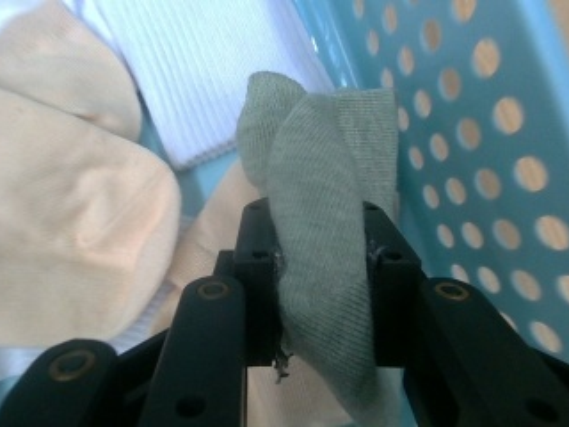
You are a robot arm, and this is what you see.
How much distance separates the camera from the spot at pixel (493, 123)? (Unit: centimetres) Round it. Format: JSON
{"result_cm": 10}
Point to the basket wall, then give the depth in centimetres. Format: JSON
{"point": [498, 134], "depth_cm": 10}
